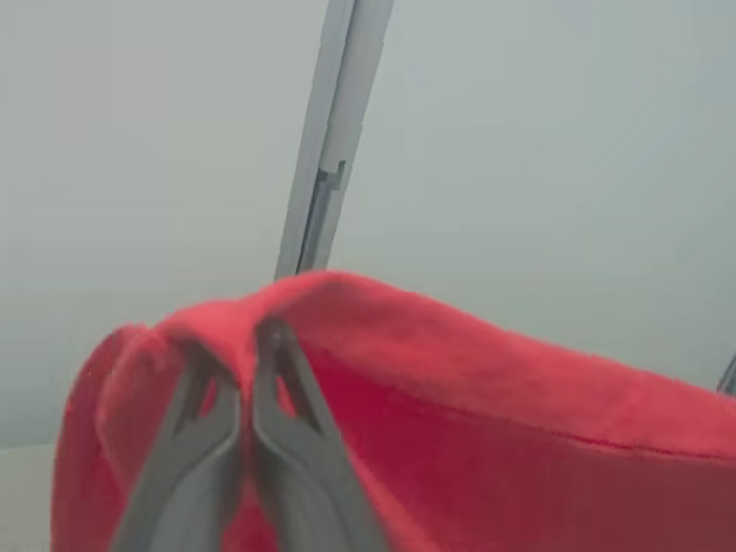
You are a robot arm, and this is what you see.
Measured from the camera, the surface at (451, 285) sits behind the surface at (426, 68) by 17 centimetres.
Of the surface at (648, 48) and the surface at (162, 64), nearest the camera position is the surface at (162, 64).
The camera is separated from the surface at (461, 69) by 75 centimetres.
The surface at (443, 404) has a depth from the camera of 13 centimetres.
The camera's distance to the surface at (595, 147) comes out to 91 centimetres.
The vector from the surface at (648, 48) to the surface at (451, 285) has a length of 39 centimetres.
